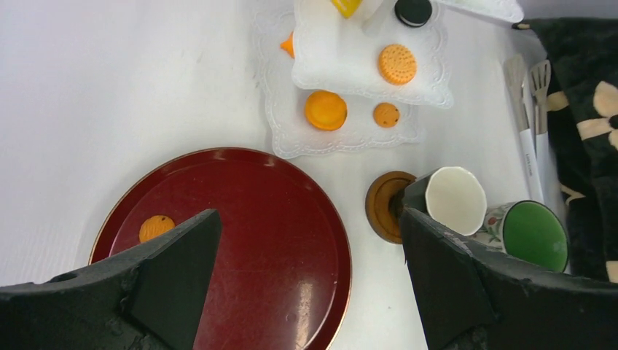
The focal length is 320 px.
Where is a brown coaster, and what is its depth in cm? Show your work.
Pixel: (393, 181)
Edge pixels: (380, 235), (394, 171)
Apparent size = √((394 − 380)² + (235 − 171)²) = 66 px
Actual size ≈ 9.9 cm
Distance from the camera = focal length × actual size / apparent size = 320 × 9.9 / 66 = 48.0 cm
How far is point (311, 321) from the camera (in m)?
0.401
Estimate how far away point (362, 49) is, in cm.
36.5
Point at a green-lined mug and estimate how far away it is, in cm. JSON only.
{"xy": [522, 230], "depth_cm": 37.7}
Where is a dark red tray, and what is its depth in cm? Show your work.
Pixel: (278, 297)
Edge pixels: (147, 175), (335, 332)
Apparent size = √((335 − 147)² + (332 − 175)²) = 245 px
Actual size ≈ 30.0 cm
Distance from the camera = focal length × actual size / apparent size = 320 × 30.0 / 245 = 39.2 cm
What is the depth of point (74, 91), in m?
0.392
